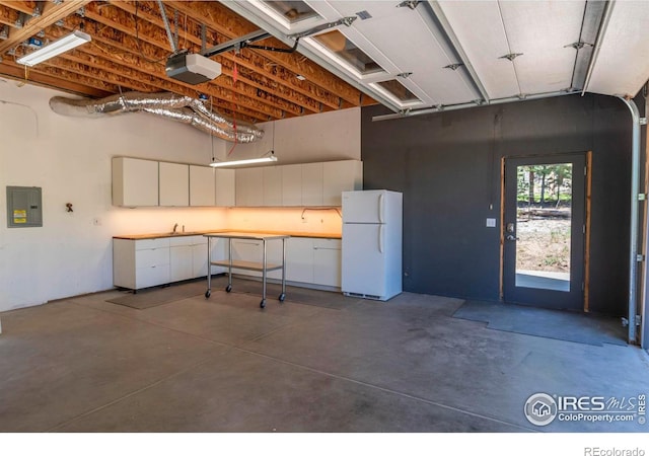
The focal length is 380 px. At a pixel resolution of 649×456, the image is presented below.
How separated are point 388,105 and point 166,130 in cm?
398

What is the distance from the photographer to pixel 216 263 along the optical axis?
564 centimetres

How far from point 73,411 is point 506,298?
5058 millimetres

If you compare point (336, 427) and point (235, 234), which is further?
point (235, 234)

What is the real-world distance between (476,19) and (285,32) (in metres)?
1.50

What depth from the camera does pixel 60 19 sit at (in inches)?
135

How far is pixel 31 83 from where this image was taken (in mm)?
5059

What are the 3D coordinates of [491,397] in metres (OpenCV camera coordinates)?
(1.19, 1.21, 2.69)

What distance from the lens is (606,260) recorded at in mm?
4648

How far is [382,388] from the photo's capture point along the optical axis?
2.82 m

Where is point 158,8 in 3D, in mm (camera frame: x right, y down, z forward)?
(-1497, -1982, 3396)

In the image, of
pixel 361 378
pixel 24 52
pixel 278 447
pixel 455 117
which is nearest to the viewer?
pixel 278 447

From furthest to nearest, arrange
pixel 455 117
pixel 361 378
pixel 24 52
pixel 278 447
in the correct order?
pixel 455 117, pixel 24 52, pixel 361 378, pixel 278 447

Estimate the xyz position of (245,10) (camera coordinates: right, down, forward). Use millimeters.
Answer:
(-594, -1644, 2844)

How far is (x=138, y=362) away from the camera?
3285 millimetres

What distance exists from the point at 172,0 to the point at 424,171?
4027mm

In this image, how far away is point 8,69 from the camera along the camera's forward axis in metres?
4.72

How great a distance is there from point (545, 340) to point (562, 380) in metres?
0.94

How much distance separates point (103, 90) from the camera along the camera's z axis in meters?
5.57

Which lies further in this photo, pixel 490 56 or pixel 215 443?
pixel 490 56

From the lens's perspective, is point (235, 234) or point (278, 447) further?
point (235, 234)

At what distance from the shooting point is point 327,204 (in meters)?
6.29

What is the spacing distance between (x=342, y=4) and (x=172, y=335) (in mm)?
3467
